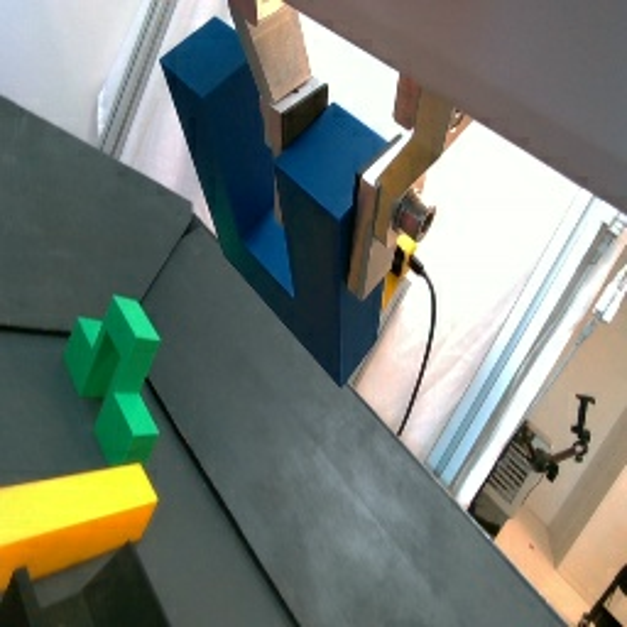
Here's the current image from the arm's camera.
Between pixel x=439, y=481 and pixel x=248, y=314, the more distant from the lens is pixel x=248, y=314.
The distance from the camera to pixel x=596, y=260 is 45.4 centimeters.
The segment joining pixel x=439, y=481 and pixel x=586, y=224 has a length of 29.6 centimeters.
From the viewpoint of this photo, pixel x=187, y=385 is 52.1 centimeters away.
The vector from pixel x=248, y=314 to pixel x=236, y=518 has a length of 22.9 centimeters.
The depth of pixel x=586, y=224 is 44.9 centimeters.
The distance between the lens and pixel x=285, y=94 is 12.7 centimeters.
